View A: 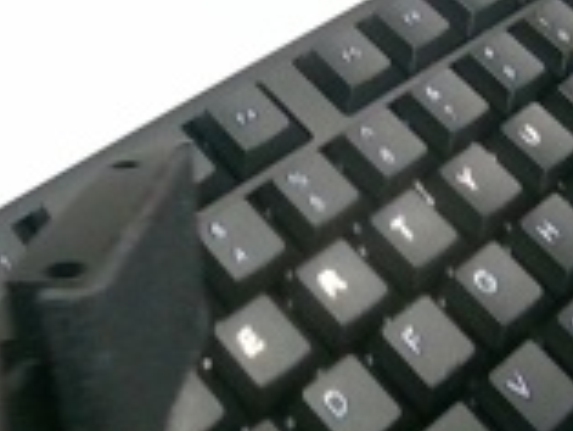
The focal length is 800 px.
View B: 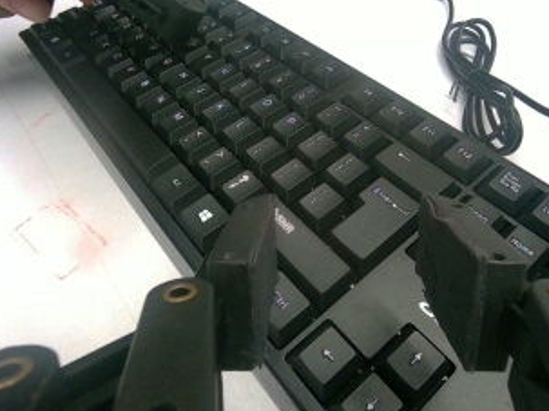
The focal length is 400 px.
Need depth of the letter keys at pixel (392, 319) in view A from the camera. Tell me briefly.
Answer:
Around 5.7 inches.
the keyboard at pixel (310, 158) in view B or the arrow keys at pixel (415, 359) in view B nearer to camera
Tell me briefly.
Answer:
The arrow keys sits closer.
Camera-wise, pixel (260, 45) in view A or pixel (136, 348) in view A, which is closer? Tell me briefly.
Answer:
Pixel (136, 348) in view A.
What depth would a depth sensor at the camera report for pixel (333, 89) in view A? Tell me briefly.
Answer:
Pixel (333, 89) in view A sits about 6.9 inches away.
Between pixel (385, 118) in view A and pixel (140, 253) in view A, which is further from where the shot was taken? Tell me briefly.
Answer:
Probably pixel (385, 118) in view A.
